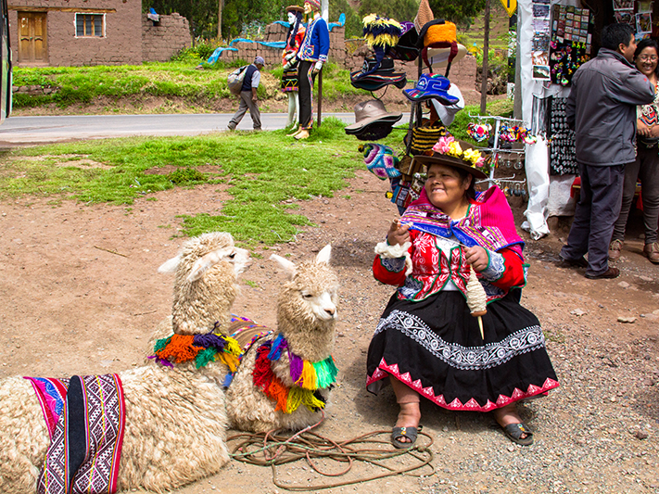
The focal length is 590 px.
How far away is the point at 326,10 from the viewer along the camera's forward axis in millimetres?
14180

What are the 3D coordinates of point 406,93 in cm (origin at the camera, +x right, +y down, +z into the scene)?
(61, -122, 473)

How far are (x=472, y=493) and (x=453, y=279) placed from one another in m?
1.14

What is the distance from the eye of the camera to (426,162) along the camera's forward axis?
347 cm

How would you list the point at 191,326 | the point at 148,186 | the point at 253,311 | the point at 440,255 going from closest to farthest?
the point at 191,326 → the point at 440,255 → the point at 253,311 → the point at 148,186

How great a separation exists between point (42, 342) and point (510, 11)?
6.71 m

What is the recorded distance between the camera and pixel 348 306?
5069 mm

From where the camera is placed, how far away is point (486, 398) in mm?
3286

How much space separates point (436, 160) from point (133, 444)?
2.15 metres

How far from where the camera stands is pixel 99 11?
25.5 metres

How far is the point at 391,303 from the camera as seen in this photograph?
3569 mm

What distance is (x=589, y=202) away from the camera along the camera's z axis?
6.15 metres

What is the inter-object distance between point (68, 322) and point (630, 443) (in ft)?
12.3

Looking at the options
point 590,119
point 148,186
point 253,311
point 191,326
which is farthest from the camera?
point 148,186

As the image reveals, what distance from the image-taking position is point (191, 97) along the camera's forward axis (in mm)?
21552

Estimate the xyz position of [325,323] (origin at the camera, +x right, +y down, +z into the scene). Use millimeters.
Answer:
(-19, 391, 3018)

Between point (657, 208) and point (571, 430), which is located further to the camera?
point (657, 208)

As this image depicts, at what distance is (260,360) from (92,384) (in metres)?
0.88

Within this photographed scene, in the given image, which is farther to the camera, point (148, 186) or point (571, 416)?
point (148, 186)

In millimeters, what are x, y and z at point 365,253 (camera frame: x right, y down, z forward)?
(378, 68, 6204)

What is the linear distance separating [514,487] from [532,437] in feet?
1.55

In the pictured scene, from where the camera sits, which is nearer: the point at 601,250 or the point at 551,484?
the point at 551,484

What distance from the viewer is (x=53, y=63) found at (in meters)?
25.4
